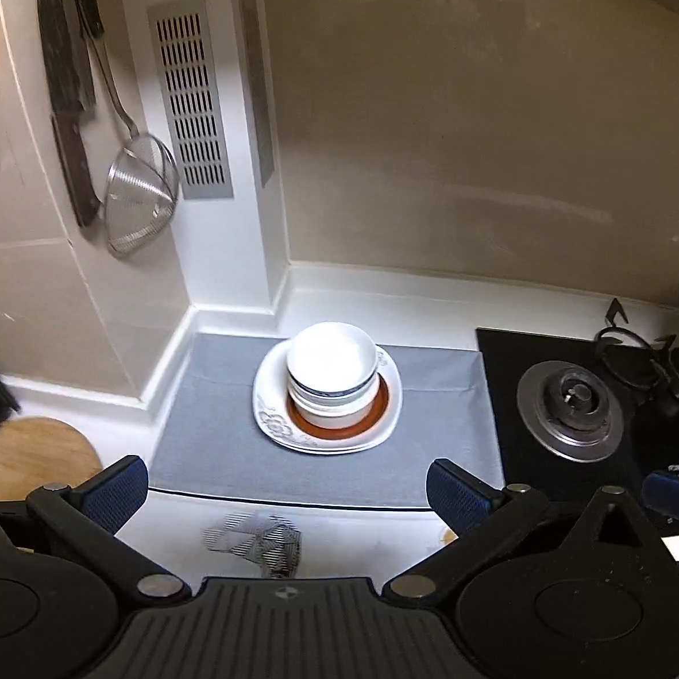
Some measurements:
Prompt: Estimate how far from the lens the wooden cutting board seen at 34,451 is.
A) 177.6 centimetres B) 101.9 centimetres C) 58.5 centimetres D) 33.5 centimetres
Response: C) 58.5 centimetres

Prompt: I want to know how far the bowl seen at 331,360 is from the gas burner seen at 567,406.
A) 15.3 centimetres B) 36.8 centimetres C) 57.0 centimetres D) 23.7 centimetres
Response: B) 36.8 centimetres

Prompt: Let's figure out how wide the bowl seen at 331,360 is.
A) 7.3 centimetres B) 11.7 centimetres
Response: B) 11.7 centimetres

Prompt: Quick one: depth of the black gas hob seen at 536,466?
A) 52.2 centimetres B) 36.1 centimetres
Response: A) 52.2 centimetres

